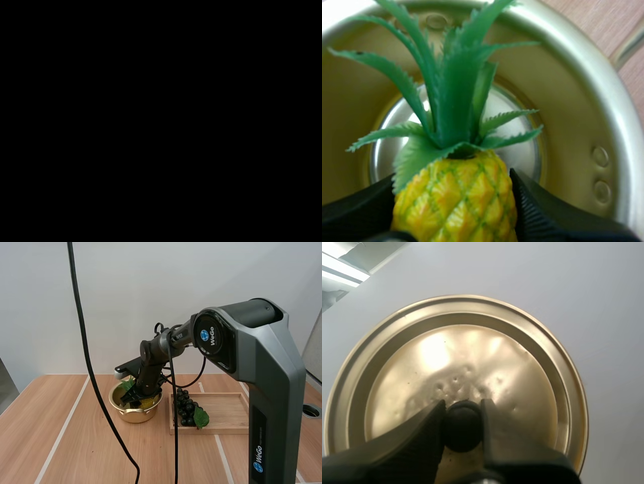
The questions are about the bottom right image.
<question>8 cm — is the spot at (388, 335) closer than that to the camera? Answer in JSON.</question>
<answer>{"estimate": false}</answer>
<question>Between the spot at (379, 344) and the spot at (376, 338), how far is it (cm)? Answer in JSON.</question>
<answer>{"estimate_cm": 0.6}</answer>
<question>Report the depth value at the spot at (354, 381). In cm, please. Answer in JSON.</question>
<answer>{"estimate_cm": 14.0}</answer>
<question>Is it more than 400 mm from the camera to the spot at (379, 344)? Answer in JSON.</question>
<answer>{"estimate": false}</answer>
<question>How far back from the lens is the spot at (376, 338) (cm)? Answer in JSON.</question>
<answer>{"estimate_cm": 14.7}</answer>
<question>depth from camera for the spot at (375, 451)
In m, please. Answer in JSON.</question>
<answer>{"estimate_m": 0.062}</answer>
